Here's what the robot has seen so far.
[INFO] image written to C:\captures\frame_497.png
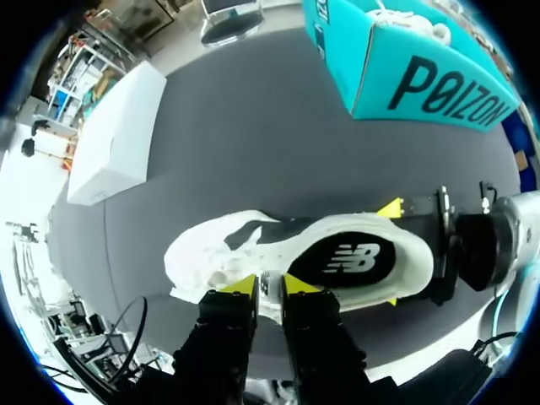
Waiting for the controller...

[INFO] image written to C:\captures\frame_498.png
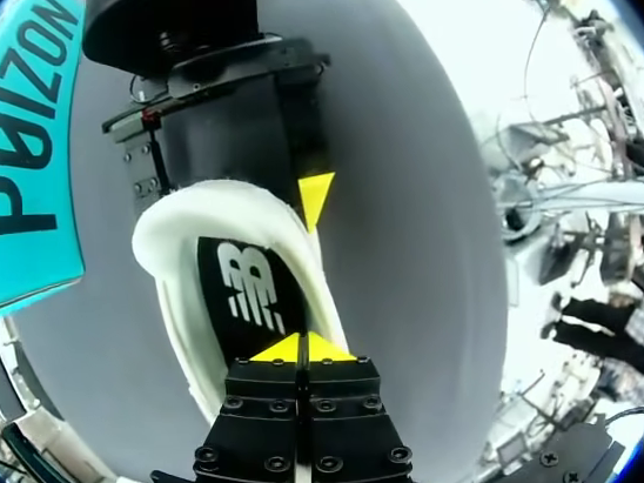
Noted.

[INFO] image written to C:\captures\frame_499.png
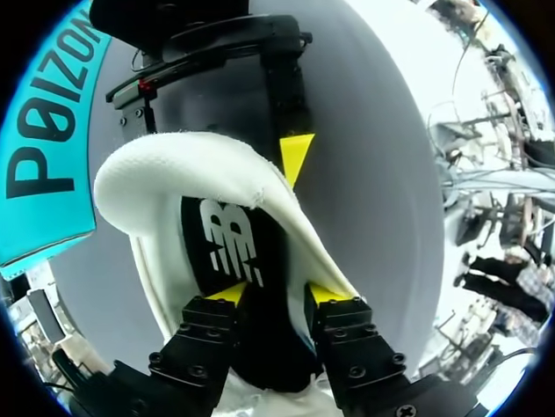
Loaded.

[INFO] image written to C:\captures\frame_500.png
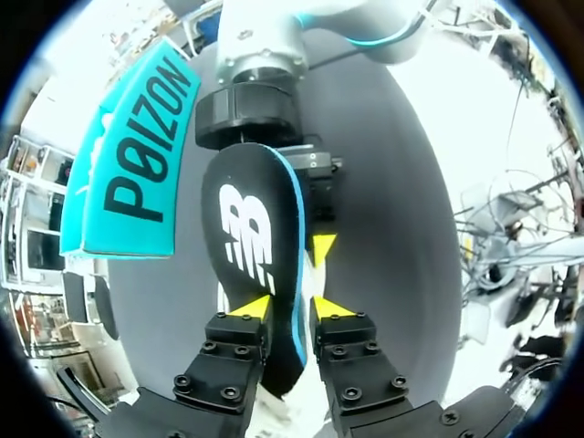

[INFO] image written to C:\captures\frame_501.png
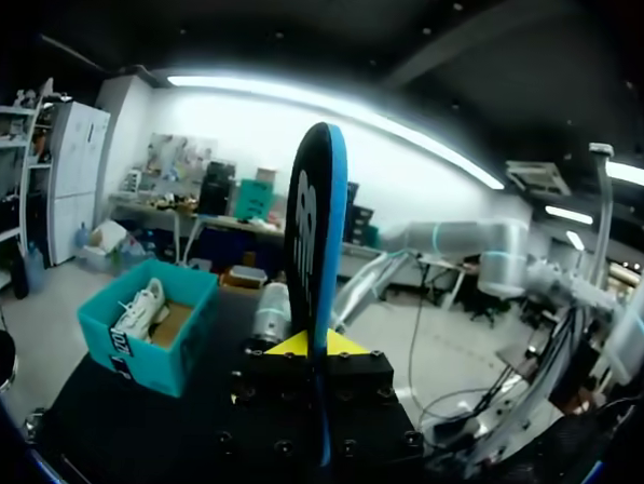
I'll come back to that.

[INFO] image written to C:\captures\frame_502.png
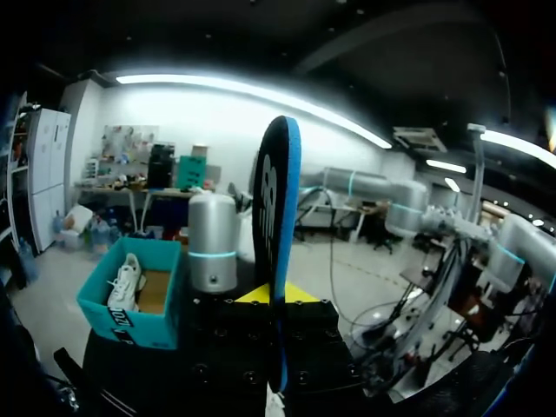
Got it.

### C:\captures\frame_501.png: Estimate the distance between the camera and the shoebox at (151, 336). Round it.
~19 inches

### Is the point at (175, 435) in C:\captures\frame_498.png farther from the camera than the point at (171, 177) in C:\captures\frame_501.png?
no

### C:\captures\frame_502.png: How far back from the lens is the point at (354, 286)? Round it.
~85 inches

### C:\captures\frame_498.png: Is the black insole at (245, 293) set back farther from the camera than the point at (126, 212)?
no

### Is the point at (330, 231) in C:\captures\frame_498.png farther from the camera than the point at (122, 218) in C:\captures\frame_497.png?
no

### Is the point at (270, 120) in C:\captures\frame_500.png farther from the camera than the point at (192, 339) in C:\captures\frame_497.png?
yes

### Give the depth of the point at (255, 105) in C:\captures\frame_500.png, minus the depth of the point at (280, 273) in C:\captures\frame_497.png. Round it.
-1 inch

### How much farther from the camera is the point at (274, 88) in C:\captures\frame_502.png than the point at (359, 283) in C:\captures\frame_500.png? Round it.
89 inches

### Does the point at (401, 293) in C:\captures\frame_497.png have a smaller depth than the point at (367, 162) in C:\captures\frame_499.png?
yes

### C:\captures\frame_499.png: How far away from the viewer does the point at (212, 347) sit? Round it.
~2 inches

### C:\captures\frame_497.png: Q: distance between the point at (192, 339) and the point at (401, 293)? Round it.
~6 inches

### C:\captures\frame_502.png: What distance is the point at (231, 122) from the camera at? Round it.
~109 inches

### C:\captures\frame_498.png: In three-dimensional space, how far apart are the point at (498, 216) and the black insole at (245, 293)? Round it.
~9 inches

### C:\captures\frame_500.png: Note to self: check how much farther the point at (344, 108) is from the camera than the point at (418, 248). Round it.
~2 inches

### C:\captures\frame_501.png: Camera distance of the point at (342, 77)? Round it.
~99 inches

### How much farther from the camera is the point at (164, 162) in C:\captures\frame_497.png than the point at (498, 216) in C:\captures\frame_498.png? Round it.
3 inches

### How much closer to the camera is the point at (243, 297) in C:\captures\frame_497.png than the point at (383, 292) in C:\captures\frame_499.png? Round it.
3 inches

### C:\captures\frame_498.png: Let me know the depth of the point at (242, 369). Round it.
~3 inches

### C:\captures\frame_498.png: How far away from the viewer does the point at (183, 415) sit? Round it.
~7 inches

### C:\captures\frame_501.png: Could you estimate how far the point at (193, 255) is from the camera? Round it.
~101 inches

